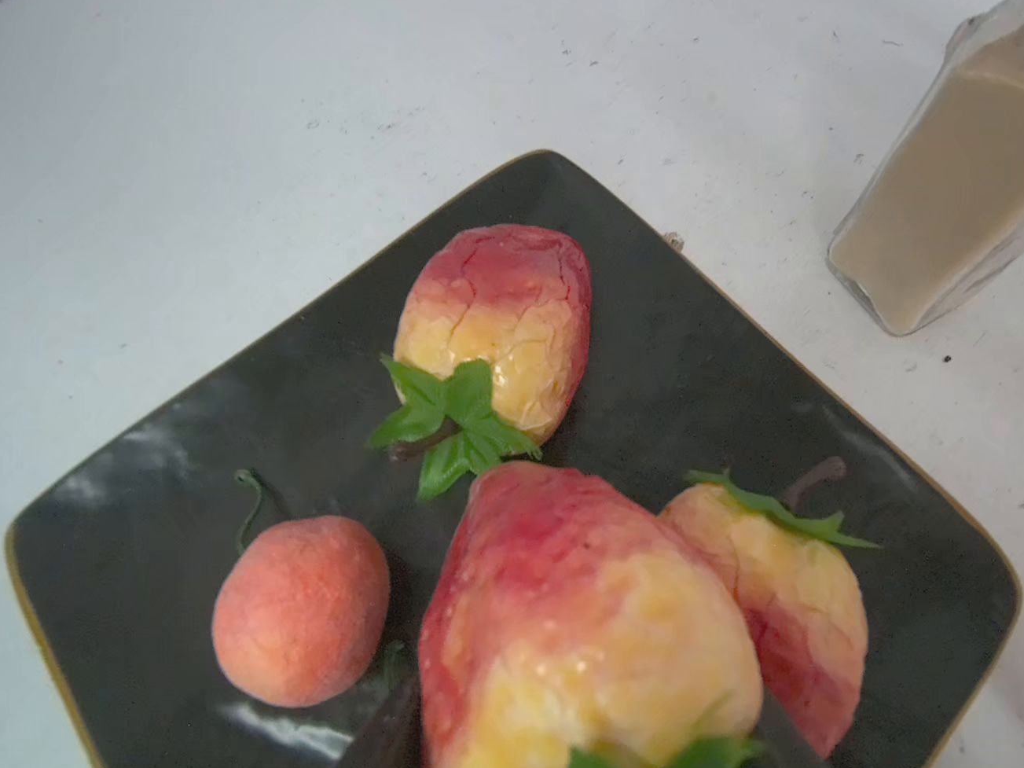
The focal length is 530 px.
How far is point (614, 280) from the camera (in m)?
0.19
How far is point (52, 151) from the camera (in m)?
0.23
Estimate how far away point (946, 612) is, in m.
0.14
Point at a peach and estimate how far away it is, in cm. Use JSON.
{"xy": [299, 611], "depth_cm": 11.9}
